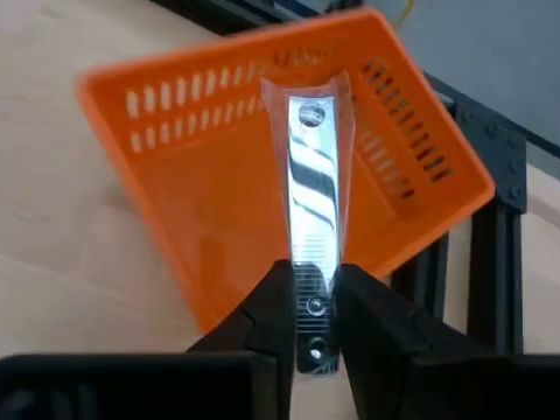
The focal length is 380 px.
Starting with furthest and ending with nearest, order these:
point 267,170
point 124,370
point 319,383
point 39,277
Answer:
point 267,170, point 319,383, point 39,277, point 124,370

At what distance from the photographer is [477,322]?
0.207 metres

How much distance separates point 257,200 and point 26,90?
0.120 m

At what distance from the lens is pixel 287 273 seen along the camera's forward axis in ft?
0.313

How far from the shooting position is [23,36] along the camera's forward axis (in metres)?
0.181

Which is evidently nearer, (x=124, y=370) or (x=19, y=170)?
(x=124, y=370)

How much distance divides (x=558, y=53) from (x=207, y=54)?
259.0cm

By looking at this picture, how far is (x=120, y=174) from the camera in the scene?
119mm

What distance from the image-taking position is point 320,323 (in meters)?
0.095

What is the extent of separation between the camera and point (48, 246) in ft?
0.506

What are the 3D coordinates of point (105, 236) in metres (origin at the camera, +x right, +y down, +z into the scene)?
(-0.076, 0.012, 0.163)

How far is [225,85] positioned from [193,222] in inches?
2.53

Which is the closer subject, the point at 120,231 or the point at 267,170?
the point at 120,231

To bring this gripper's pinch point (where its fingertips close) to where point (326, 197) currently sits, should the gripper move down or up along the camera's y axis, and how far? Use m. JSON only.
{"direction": "up", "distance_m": 0.022}

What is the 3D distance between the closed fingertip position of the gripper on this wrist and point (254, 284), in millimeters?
73

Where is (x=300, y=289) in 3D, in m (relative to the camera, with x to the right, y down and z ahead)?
(0.005, 0.020, 0.097)

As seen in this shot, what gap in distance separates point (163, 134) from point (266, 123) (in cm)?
6.2

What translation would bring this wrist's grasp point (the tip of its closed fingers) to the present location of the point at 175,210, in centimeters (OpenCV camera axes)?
(-5.8, -1.9, 6.7)

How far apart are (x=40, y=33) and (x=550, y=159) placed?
2049 millimetres

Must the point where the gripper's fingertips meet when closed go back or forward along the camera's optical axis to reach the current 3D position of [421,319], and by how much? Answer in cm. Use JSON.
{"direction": "back", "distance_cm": 3.9}

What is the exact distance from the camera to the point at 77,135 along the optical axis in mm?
174

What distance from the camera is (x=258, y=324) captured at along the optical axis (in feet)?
0.222

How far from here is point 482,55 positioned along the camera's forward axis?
5.904 ft

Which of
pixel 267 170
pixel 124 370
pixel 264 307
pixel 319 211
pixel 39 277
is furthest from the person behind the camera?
pixel 267 170

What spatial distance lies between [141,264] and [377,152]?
13.7 centimetres

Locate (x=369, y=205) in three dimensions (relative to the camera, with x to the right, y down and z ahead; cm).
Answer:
(5.0, -0.2, 21.2)

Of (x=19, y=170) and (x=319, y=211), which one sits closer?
(x=319, y=211)
